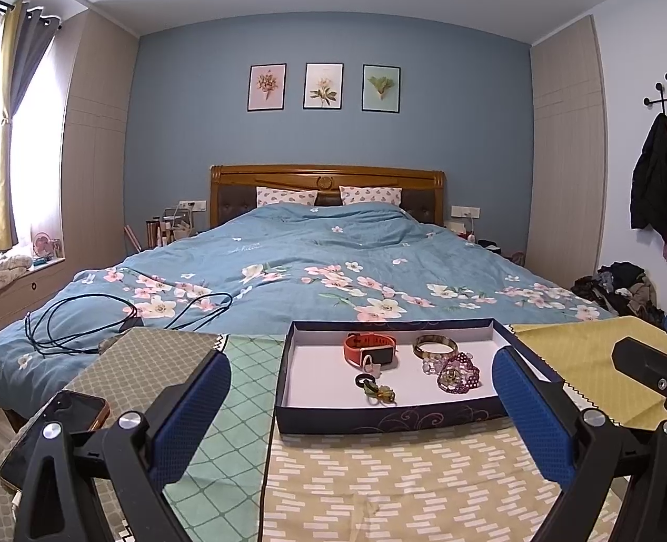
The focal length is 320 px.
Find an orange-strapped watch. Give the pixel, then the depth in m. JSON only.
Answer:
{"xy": [369, 349], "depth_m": 0.376}

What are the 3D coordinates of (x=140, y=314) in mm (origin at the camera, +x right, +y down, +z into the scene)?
(-484, 112, 704)

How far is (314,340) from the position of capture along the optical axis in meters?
0.44

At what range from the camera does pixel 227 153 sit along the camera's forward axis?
2.39m

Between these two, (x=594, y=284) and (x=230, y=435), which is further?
(x=594, y=284)

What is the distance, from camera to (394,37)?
2.12 meters

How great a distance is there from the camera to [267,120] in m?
2.32

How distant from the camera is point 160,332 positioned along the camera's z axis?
44.0cm

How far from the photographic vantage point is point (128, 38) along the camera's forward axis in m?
1.91

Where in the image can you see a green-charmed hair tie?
(375, 389)

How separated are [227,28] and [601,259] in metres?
3.41

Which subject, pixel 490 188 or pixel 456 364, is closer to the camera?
pixel 456 364

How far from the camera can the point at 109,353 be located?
355 millimetres

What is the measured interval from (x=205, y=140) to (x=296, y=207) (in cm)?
105.5

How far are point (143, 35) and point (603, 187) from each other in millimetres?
4032

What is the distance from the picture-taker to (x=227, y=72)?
7.267 feet

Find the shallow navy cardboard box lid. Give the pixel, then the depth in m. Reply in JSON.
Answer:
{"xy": [388, 417], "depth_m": 0.264}

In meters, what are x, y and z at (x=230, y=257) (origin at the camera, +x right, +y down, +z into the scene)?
(-0.383, -0.047, 1.162)

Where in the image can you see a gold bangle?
(435,346)

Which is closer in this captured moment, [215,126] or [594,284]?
[594,284]

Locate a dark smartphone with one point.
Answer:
(30, 443)

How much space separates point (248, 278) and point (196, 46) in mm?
2498
